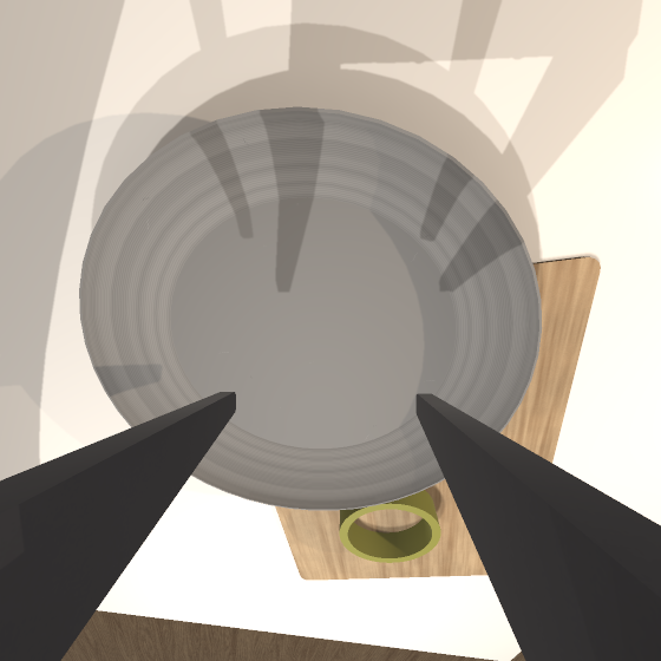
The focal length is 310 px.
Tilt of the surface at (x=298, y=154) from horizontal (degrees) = 37
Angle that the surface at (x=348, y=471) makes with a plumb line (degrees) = 55
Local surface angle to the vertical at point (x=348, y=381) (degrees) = 90
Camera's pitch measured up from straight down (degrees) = 28
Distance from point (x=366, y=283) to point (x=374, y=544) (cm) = 27
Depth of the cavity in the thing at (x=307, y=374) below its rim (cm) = 3
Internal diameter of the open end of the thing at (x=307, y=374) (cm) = 27
